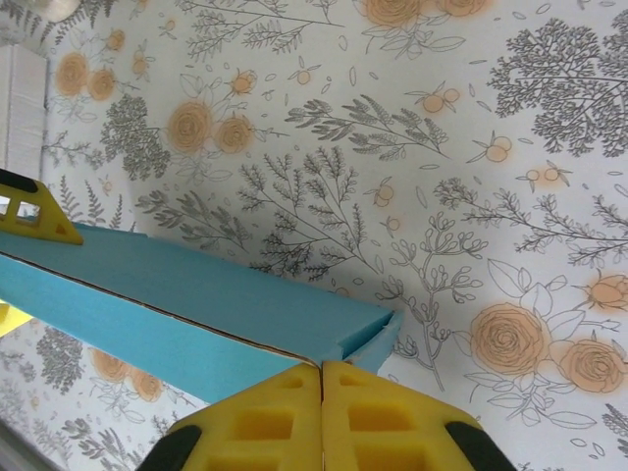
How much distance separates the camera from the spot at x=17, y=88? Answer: It's roughly 0.331 metres from the lens.
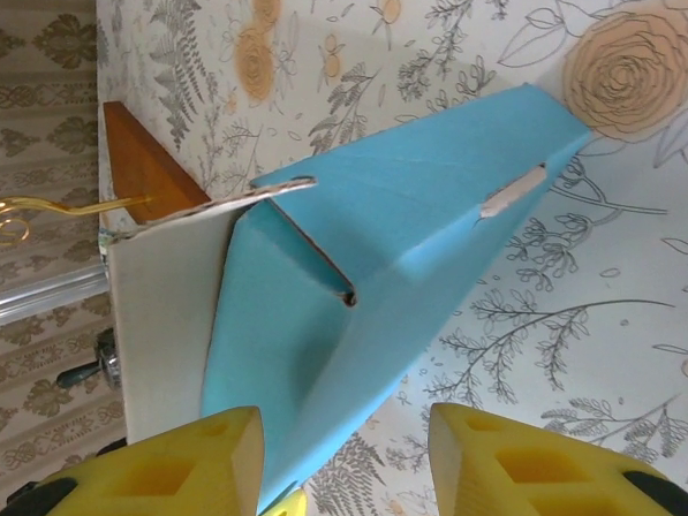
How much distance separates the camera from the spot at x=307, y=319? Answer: It's roughly 0.088 metres from the lens.
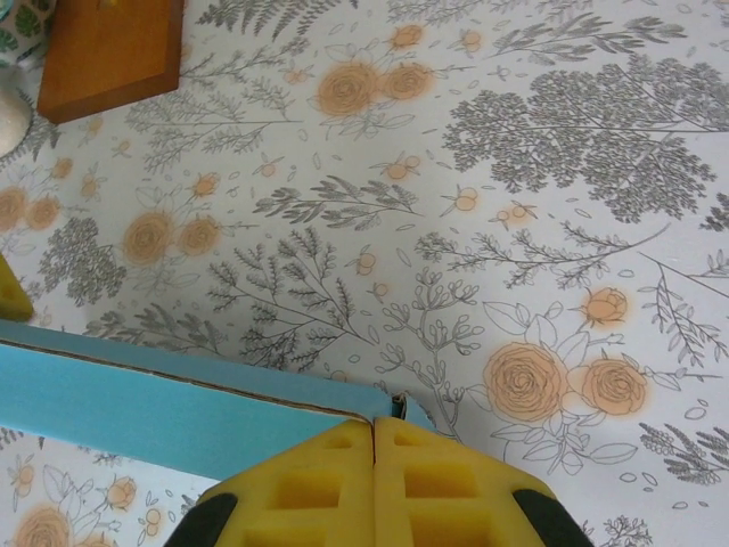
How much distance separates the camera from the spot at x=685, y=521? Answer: It's roughly 0.189 metres from the lens.
